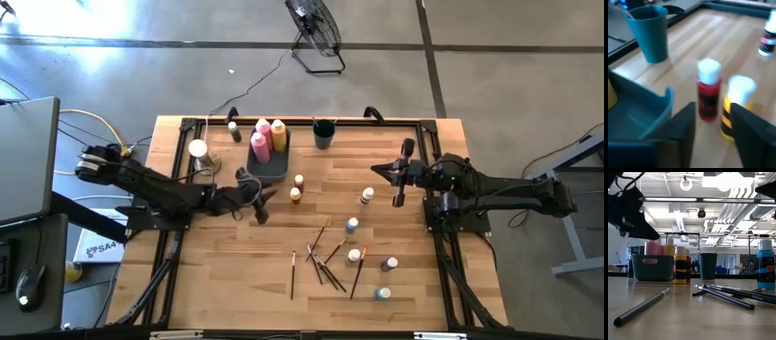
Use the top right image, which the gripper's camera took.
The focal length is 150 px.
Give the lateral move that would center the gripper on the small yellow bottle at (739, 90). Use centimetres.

3.1 to the right

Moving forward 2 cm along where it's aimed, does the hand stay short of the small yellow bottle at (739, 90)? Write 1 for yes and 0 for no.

1

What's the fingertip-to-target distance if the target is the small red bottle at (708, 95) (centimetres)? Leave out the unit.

8.9

